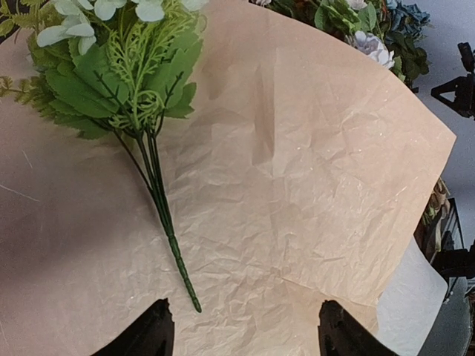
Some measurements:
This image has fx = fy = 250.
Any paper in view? Yes
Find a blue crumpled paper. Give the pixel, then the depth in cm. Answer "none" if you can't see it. none
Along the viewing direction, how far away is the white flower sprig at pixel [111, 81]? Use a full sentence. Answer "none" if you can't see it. Seen from the camera, the white flower sprig at pixel [111, 81] lies at a depth of 14.7cm.
